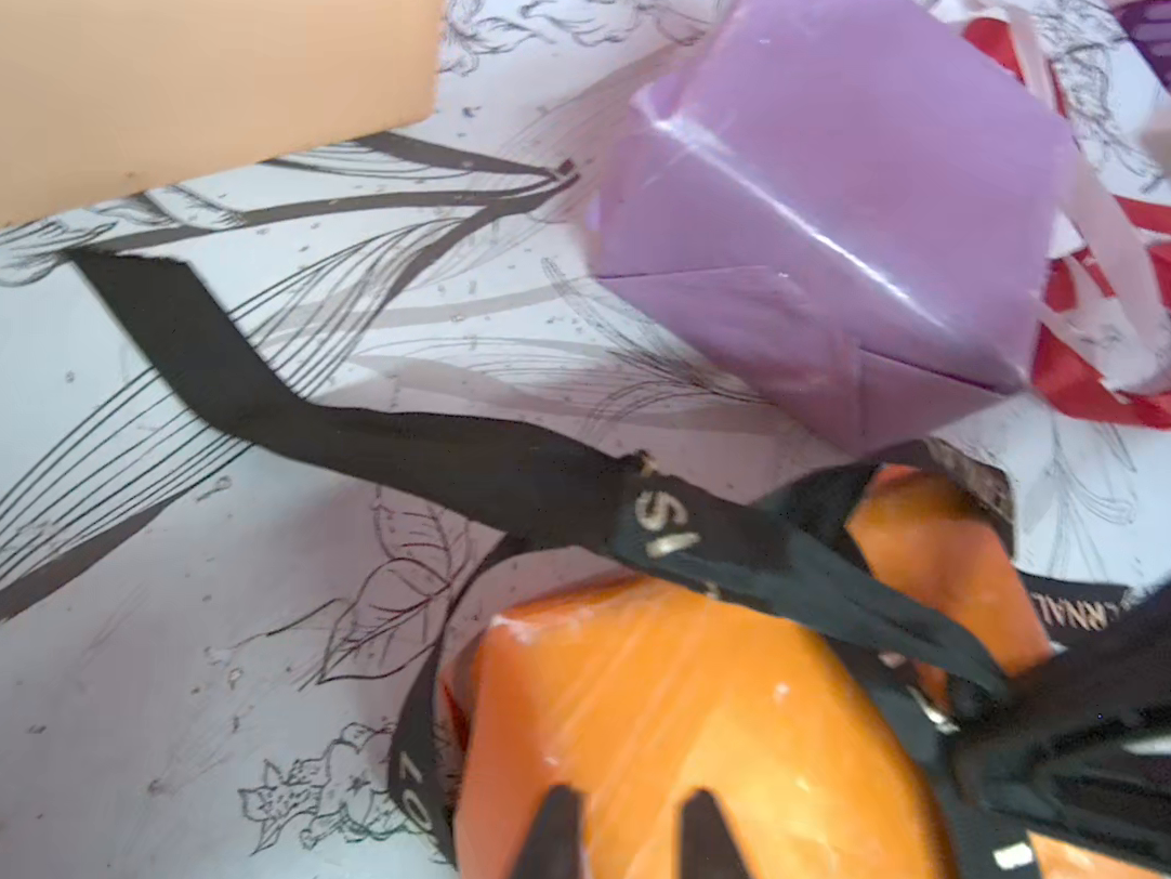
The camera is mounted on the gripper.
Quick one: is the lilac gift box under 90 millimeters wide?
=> Nope
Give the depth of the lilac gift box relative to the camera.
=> 221 millimeters
